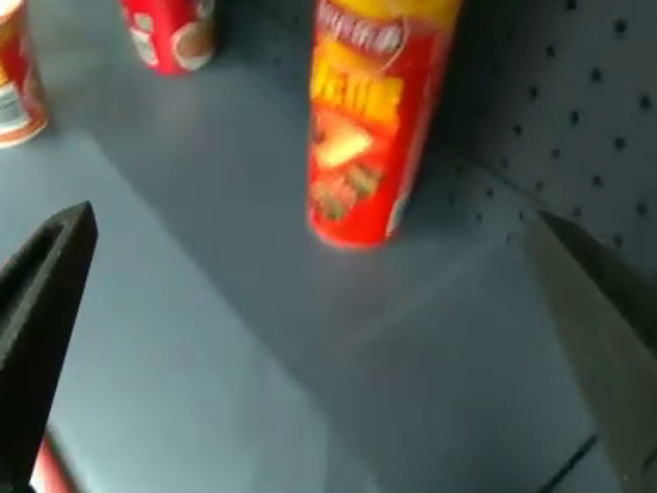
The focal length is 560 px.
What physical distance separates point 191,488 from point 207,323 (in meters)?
0.099

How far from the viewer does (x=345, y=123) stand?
0.325 metres

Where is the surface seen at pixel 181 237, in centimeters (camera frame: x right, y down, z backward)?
(-10.4, -0.6, -38.7)

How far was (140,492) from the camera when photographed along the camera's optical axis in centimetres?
28.7

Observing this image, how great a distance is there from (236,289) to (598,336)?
0.288m

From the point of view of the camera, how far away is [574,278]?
106mm

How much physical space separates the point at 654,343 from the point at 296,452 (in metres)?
0.250

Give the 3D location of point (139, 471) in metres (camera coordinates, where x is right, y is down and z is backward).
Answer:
(-0.102, 0.121, -0.293)

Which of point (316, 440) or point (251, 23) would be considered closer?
point (316, 440)

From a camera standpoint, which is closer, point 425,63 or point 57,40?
point 425,63

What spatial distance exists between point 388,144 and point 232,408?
0.178 metres

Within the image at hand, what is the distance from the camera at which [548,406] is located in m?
0.339

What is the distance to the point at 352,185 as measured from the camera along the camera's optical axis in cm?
35.9

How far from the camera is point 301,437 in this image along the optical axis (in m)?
0.313

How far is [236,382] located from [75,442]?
95mm

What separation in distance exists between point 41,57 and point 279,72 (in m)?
0.228

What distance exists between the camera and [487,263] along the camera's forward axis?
39.9 cm

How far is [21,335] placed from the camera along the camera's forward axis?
8.1 centimetres

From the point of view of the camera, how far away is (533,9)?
29.8 cm

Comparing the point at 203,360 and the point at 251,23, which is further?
the point at 251,23

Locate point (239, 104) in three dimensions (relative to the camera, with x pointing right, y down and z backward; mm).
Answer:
(-78, -124, -482)
